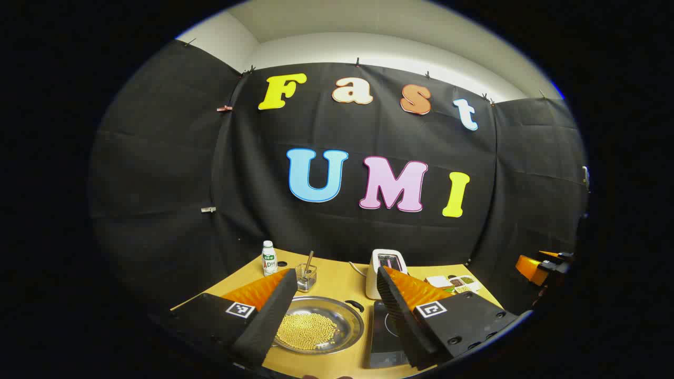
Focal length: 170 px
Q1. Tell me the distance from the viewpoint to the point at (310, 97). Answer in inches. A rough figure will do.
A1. 34in

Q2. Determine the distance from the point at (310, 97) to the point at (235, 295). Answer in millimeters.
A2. 1085mm

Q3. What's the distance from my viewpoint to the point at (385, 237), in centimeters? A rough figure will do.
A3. 92cm

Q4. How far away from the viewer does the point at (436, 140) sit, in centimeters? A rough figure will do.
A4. 83cm

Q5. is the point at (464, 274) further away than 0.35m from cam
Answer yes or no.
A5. yes

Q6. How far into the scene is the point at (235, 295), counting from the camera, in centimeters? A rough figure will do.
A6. 8cm

